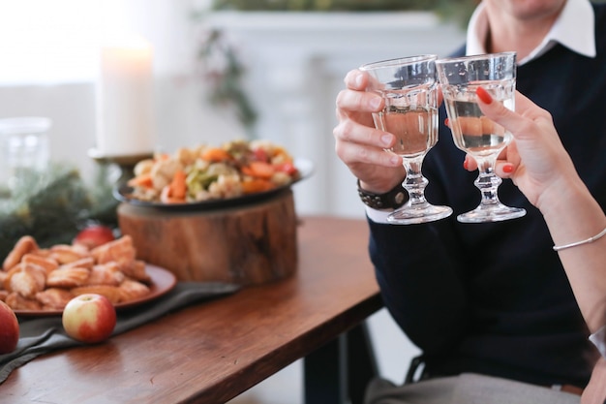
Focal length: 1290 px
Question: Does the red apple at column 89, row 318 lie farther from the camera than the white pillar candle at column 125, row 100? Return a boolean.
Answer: False

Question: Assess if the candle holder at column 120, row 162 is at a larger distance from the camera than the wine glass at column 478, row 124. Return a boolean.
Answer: True

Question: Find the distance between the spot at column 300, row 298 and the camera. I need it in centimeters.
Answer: I'd say 158.9 cm.

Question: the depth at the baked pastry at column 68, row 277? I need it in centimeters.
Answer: I'd say 150.0 cm.

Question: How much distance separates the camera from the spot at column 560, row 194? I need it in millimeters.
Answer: 1338 mm or so.

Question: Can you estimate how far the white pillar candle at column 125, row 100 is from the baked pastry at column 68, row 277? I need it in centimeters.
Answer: That's roughly 40.3 cm.

